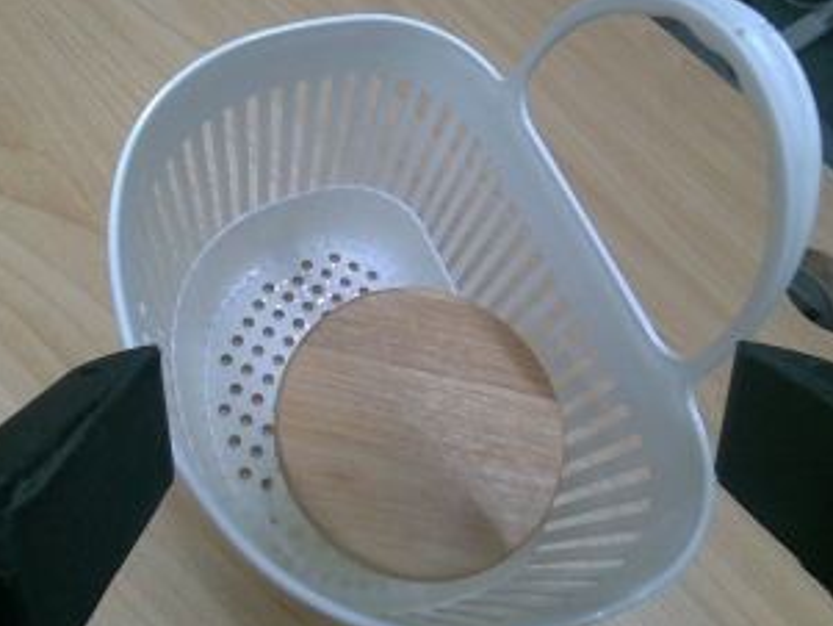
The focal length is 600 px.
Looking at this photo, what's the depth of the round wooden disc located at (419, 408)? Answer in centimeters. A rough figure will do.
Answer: Around 14 cm.
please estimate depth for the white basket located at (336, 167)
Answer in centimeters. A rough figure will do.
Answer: Close to 22 cm.
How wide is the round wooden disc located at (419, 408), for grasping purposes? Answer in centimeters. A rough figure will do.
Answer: The round wooden disc located at (419, 408): about 7 cm.
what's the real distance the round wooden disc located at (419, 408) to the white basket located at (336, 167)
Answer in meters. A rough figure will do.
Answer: 0.11 m
